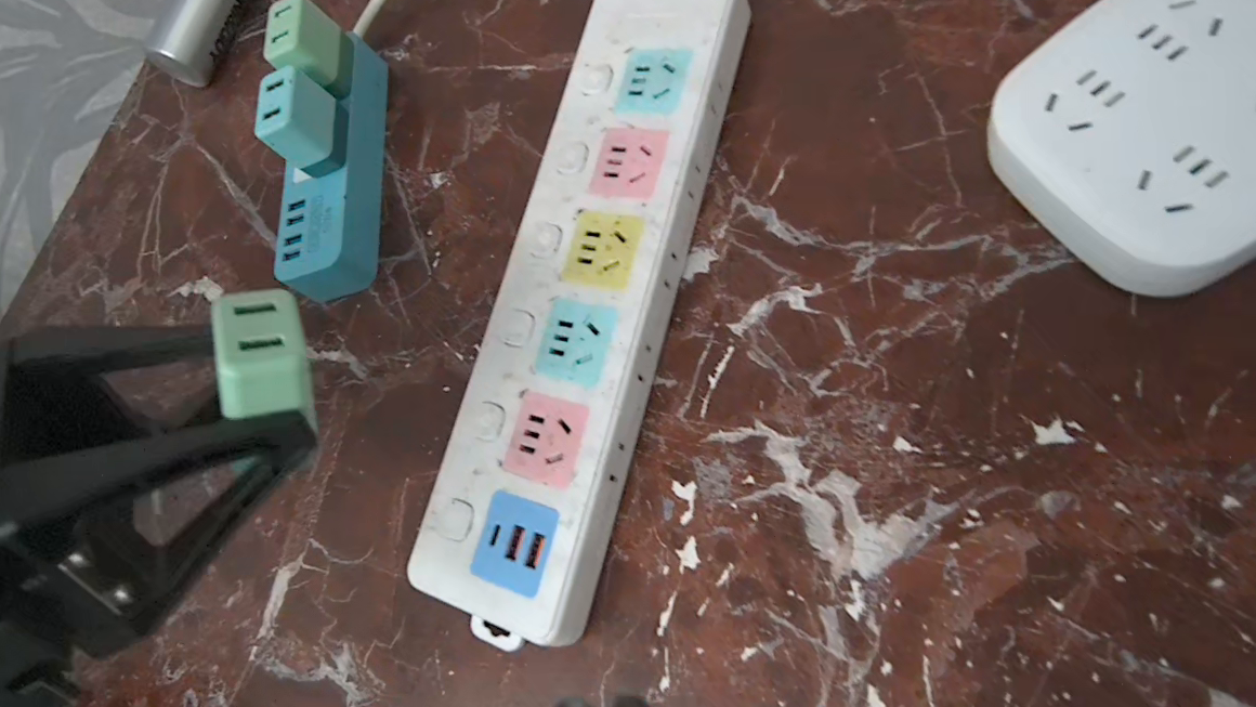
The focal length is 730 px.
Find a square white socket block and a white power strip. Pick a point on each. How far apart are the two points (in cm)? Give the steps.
Square white socket block: at (1199, 109), depth ≈ 25.3 cm
White power strip: at (513, 538), depth ≈ 30.9 cm
Offset across the image ≈ 28.8 cm
Depth offset = 30.9 - 25.3 = 5.6 cm
Straight-line distance = √(offset across the image² + depth offset²) = √(28.8² + 5.6²) = 29.3 cm
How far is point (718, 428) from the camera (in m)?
0.318
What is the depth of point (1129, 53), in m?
0.269
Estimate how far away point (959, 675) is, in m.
0.254
